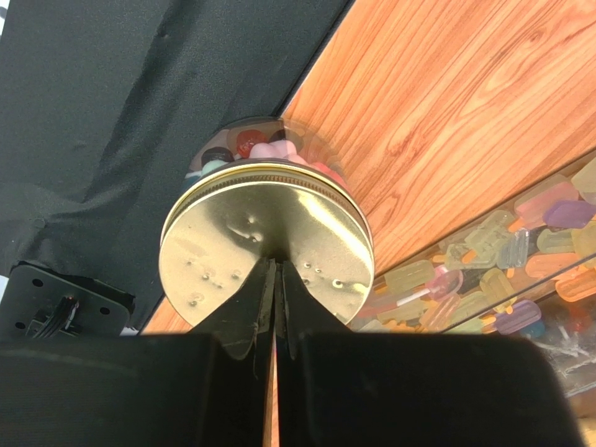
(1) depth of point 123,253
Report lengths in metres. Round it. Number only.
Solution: 0.23
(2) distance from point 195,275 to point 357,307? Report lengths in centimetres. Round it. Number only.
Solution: 7
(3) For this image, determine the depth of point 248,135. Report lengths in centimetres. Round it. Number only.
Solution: 17
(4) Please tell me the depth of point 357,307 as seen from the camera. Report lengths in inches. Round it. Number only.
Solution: 6
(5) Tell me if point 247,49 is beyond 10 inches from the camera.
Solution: No
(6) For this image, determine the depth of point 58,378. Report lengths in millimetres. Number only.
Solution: 31
